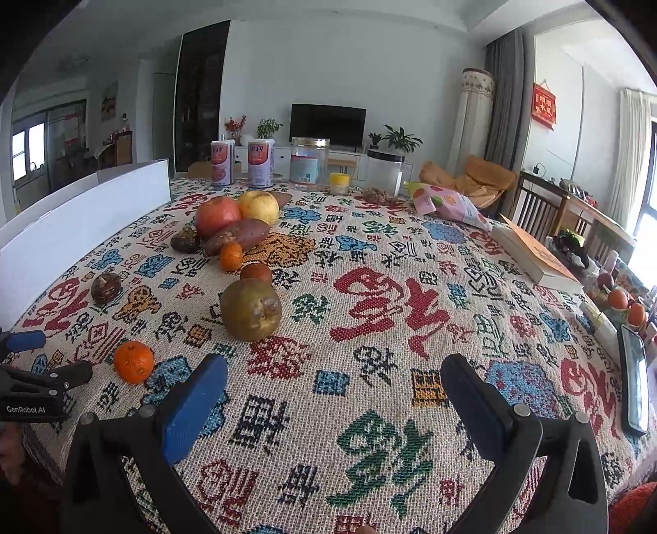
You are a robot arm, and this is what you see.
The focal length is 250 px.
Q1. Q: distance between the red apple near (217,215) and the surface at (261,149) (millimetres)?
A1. 307 millimeters

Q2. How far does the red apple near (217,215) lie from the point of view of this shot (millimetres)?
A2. 292 millimeters

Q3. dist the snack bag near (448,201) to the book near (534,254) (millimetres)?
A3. 223 millimeters

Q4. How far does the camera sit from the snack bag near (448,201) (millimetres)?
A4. 487 millimeters

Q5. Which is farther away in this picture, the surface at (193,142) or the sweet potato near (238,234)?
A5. the surface at (193,142)

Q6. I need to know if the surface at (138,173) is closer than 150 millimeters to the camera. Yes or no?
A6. no

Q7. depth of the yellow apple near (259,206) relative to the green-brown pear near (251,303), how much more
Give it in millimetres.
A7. 171 millimeters

